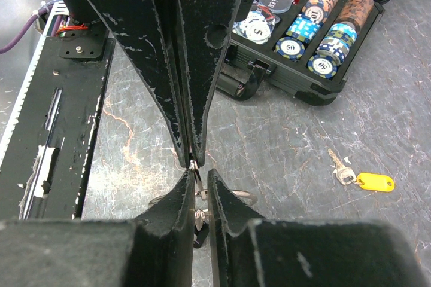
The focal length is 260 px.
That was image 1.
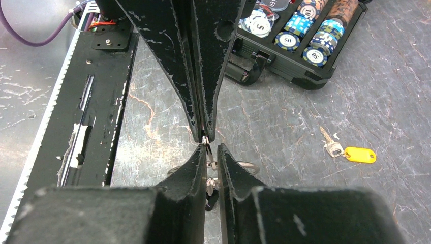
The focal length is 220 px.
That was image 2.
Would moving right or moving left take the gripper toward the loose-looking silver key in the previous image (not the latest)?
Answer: right
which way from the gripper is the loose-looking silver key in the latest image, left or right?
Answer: right
